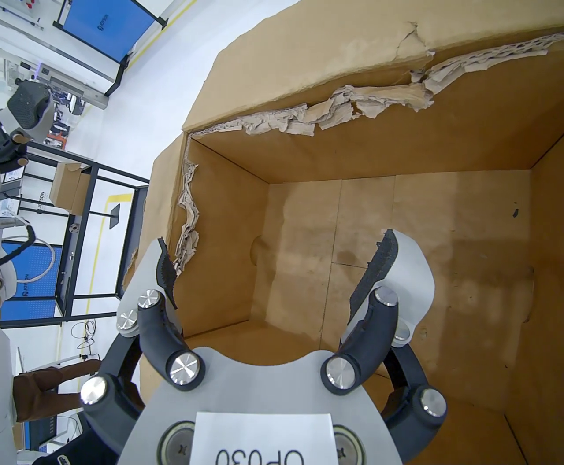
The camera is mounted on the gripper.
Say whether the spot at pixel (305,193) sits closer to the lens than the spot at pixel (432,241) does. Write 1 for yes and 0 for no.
0
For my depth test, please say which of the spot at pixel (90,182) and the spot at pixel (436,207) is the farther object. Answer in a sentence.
I'd go with the spot at pixel (90,182).
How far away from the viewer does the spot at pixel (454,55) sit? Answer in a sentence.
Its depth is about 92 mm.
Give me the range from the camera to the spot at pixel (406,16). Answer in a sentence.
Its depth is about 102 mm.
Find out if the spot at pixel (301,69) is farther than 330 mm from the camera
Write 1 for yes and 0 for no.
0
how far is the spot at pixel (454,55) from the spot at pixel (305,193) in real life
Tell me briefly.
Around 217 mm, point to point.
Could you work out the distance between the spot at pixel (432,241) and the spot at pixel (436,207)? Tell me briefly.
Around 36 mm, point to point.
